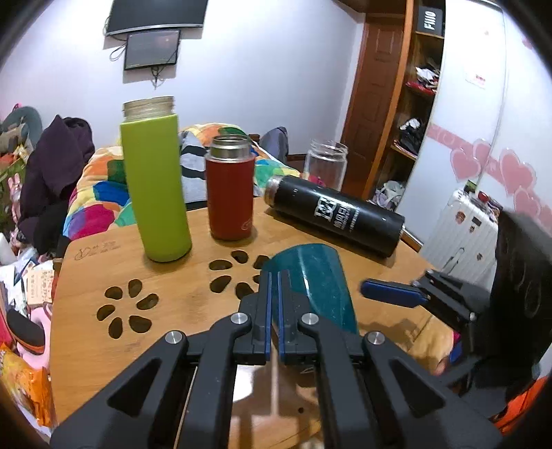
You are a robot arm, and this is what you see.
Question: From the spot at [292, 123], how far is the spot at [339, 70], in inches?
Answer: It's about 36.0 in.

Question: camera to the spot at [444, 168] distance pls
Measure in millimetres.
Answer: 1008 mm, roughly.

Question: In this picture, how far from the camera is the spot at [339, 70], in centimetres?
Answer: Looks like 188.7 cm.

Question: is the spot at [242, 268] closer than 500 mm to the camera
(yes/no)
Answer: yes

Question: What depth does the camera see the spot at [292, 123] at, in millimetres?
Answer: The depth is 2027 mm.

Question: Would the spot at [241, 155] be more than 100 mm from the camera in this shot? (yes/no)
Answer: yes

